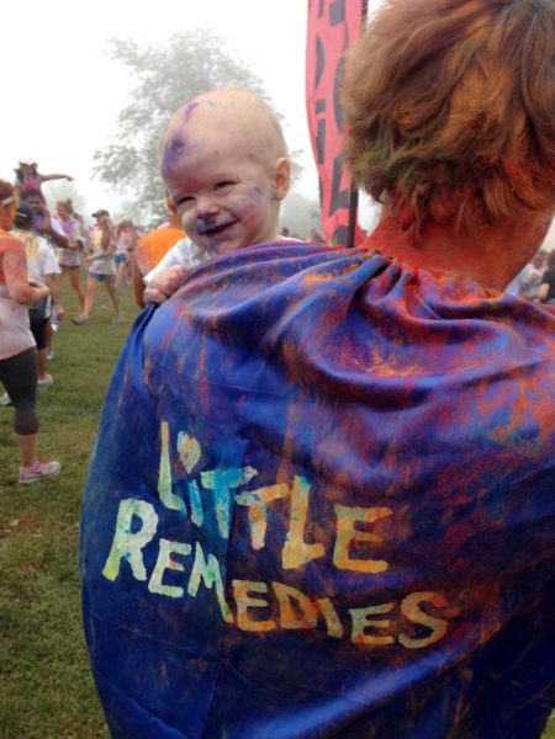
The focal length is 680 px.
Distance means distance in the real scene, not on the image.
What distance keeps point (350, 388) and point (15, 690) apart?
2.52 metres

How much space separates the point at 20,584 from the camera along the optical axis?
11.2 feet

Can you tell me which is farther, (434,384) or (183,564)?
(183,564)

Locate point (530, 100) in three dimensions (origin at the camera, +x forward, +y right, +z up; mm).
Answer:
(889, 330, 350)

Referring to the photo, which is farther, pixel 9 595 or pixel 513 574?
pixel 9 595

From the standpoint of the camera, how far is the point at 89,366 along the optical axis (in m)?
7.90

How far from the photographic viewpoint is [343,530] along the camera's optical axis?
0.89 m

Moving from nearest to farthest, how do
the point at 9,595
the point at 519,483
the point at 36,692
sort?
the point at 519,483 → the point at 36,692 → the point at 9,595

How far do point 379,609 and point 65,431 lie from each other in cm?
506

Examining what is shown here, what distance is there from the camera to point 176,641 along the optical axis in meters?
1.04

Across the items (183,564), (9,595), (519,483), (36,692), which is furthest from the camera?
(9,595)

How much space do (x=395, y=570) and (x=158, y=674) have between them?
0.45m

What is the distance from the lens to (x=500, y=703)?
1.01 m

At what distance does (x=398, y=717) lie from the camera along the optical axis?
37.3 inches

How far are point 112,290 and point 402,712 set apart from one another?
1063 centimetres

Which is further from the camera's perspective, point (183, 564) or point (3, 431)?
point (3, 431)

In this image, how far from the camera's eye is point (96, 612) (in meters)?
1.14

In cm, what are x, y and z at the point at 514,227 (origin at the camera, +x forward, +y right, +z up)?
(98, 34, 21)

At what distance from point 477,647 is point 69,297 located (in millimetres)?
14526

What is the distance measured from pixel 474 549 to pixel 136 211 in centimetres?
4421

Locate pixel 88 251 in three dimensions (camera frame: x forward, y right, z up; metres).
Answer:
(19.53, -5.41, 3.37)

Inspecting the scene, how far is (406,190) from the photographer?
0.98 m

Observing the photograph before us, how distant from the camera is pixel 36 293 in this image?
4234mm
